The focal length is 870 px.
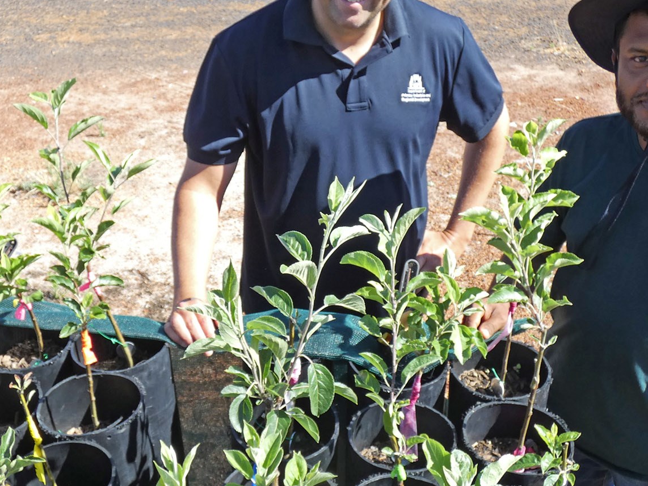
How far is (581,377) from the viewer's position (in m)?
2.62

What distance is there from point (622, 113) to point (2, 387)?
1.86m

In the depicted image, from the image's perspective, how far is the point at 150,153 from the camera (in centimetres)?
671

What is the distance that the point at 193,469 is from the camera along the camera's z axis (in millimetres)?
3196

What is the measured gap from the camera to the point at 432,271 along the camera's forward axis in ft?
7.99

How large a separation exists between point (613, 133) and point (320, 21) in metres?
0.95

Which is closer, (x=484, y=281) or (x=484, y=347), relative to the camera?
(x=484, y=347)

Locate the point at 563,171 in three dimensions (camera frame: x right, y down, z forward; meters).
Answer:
(0.72, -0.21, 2.67)

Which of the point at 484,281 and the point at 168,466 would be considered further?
the point at 484,281

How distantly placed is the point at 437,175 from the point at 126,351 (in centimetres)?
413

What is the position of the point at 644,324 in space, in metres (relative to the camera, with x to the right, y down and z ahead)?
(0.90, 0.23, 2.45)

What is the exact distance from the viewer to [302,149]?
9.16ft

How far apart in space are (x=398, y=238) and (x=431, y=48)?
40.9 inches

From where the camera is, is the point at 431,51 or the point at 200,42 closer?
the point at 431,51

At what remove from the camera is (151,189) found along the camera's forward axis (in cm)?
627

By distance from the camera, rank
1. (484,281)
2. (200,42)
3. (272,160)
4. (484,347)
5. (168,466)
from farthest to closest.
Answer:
(200,42) → (484,281) → (272,160) → (484,347) → (168,466)

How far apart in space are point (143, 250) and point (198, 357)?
8.22 ft

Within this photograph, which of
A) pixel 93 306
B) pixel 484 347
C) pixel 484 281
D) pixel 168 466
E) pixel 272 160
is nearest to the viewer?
pixel 168 466

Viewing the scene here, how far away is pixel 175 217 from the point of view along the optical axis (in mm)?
2778

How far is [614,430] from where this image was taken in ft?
8.52

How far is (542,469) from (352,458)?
48 centimetres

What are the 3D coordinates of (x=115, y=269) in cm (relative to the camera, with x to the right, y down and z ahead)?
(-129, 16, 531)

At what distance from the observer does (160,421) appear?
8.40 feet
